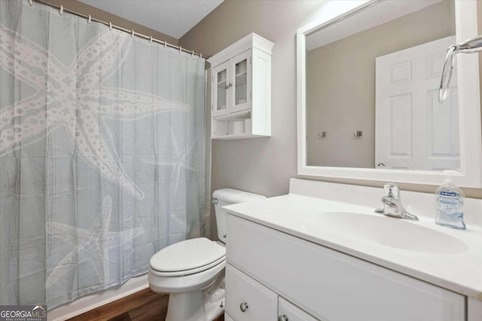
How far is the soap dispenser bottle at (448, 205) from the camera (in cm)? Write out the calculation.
Edge pixels: (450, 176), (450, 227)
Physical size ≈ 17.3 cm
Apparent size = 227 - 176 = 51 px
Focal length ≈ 210 px
Distance = focal length × physical size / apparent size = 210 × 17.3 / 51 = 71.2 cm
